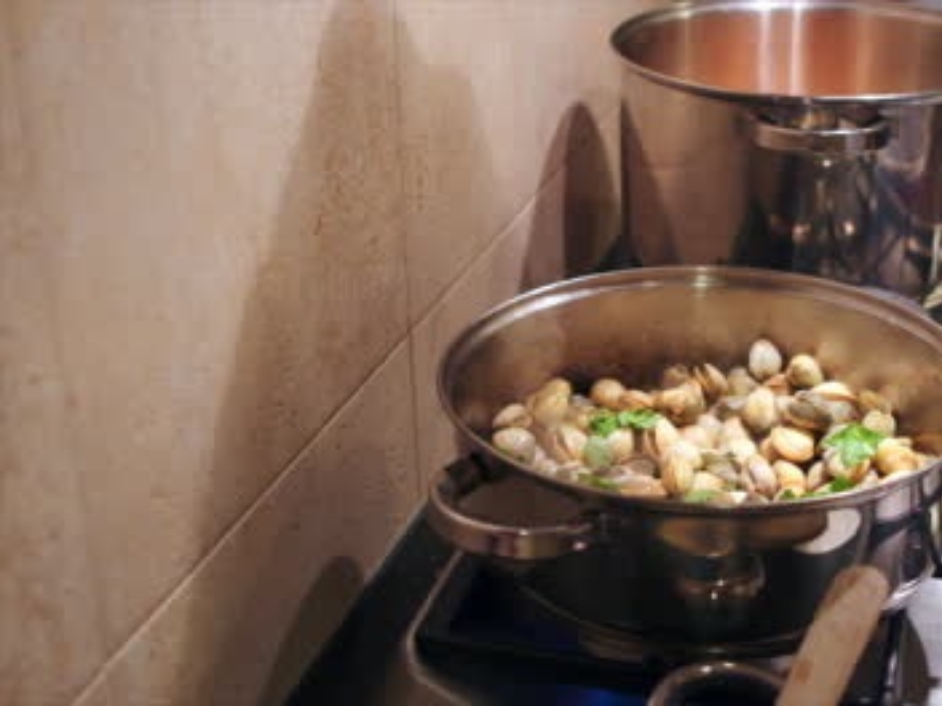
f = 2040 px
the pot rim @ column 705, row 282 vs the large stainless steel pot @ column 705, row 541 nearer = large stainless steel pot
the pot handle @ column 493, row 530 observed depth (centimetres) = 94
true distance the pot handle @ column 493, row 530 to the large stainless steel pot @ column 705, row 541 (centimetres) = 10
